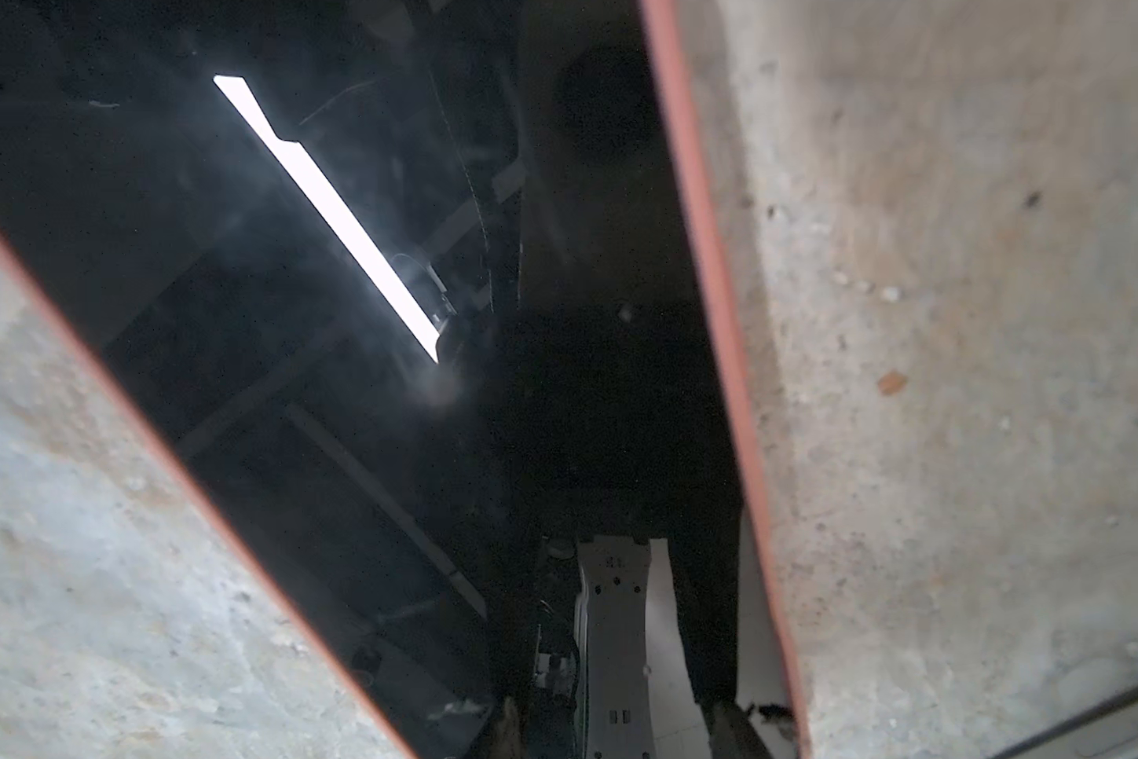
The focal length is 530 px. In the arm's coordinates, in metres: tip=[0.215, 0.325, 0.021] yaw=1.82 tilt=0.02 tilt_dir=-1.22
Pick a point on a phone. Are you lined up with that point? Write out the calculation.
Phone: pixel (363, 415)
Spot straight below the gripper: (595, 707)
Offset right in the image ≈ -0.033 m
Offset up in the image ≈ 0.055 m
Image right, in the arm's axes = (cos(yaw), sin(yaw)) = (cos(1.82), sin(1.82)) = (-0.247, 0.969)
Image up, in the arm's axes = (-sin(yaw), cos(yaw)) = (-0.969, -0.247)
Move = offset right · image right + offset up · image up = -0.033 · (-0.247, 0.969) + 0.055 · (-0.969, -0.247) = (-0.045, -0.046) m
New position = tip + move = (0.215, 0.325) + (-0.045, -0.046) = (0.170, 0.279) m
Length of the move = √((-0.045)² + (-0.046)²) = 0.064 m
Lined up (within 0.02 m)? 0.064 ≥ 0.02, so no
